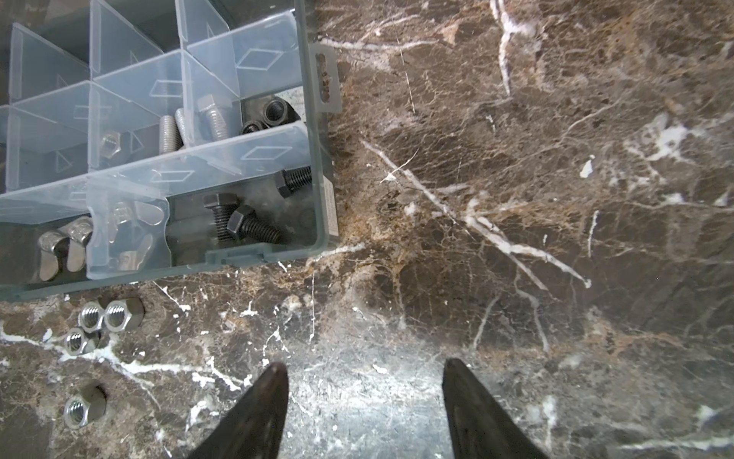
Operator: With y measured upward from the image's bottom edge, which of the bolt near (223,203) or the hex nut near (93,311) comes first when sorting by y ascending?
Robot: the hex nut
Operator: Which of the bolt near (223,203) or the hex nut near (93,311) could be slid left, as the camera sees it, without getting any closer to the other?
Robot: the hex nut
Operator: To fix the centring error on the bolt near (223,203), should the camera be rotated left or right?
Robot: left
